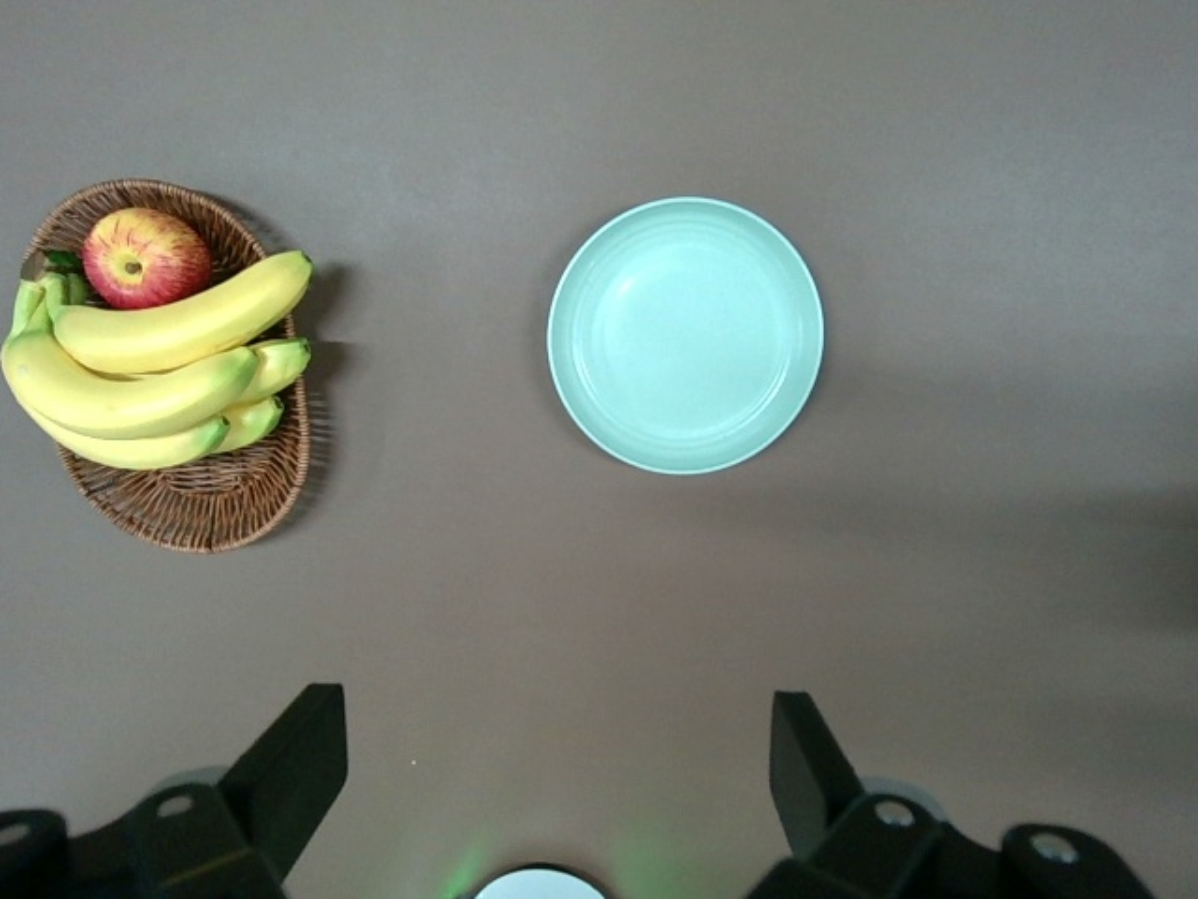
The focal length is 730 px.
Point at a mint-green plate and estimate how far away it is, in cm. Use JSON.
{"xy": [684, 317], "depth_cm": 54.4}
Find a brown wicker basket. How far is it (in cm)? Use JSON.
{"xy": [214, 504], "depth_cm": 58.9}
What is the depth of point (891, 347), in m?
0.550
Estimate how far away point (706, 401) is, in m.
0.557
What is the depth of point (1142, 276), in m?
0.529
